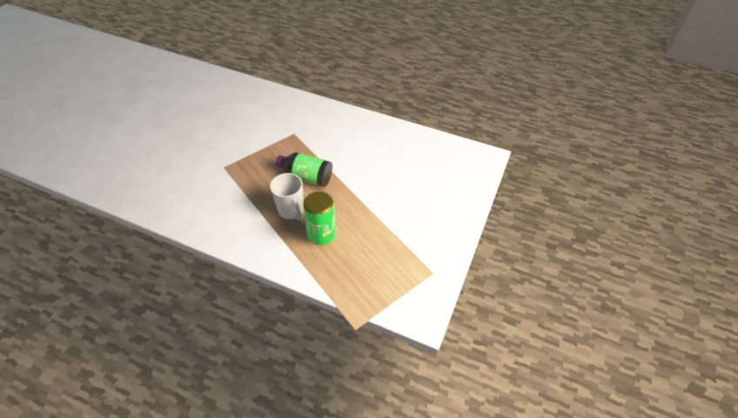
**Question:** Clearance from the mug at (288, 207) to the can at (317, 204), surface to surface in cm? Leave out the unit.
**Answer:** 2

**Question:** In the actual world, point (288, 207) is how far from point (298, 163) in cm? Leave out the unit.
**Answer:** 13

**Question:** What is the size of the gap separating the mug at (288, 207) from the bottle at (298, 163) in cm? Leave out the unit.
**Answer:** 5

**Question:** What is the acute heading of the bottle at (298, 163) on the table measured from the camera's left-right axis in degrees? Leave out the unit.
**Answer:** 20

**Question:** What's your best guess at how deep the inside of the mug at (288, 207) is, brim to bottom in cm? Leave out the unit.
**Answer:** 8

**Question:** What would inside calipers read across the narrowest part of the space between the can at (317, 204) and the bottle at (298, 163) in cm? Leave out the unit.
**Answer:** 10

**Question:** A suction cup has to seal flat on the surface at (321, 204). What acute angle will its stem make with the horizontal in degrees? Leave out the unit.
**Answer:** 90

